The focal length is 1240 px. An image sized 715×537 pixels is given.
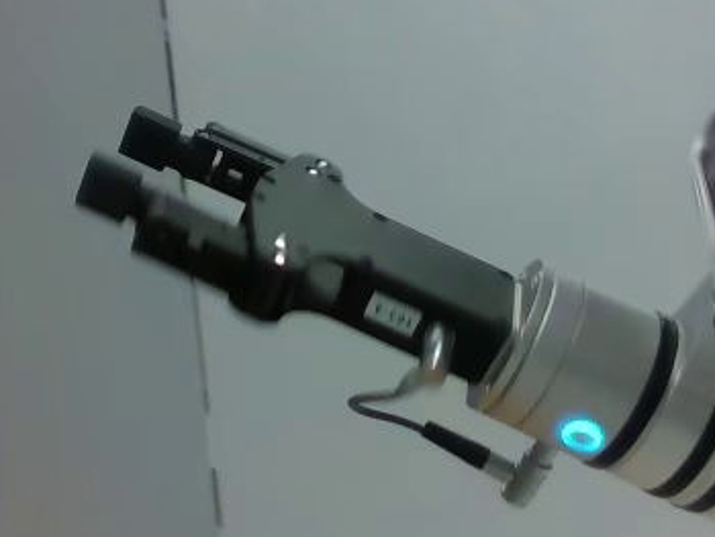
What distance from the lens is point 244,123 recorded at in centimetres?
93.9

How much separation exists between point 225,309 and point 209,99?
16.4cm

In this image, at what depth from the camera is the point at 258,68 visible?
3.080ft

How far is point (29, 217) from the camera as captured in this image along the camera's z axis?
2.484 ft

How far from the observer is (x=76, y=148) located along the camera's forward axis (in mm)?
820

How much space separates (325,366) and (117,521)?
7.59 inches

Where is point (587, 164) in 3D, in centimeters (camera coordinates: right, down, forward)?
(15.1, -6.9, 84.7)

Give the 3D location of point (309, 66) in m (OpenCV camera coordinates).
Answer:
(-0.036, -0.151, 0.925)

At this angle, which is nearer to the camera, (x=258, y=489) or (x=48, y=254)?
(x=48, y=254)

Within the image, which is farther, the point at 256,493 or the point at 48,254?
the point at 256,493

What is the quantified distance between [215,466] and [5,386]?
25.5cm

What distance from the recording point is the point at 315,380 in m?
0.907

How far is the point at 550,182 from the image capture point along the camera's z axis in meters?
0.855

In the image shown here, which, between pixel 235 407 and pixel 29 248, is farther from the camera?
pixel 235 407

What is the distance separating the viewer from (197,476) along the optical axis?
913 millimetres

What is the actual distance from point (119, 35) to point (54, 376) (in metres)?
0.278

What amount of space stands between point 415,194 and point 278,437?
0.205 meters

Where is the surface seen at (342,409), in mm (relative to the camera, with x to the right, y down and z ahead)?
(-11, 102, 899)

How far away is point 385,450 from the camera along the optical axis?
88.6 cm

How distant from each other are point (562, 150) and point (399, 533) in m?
0.287

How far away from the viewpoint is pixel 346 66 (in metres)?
0.914
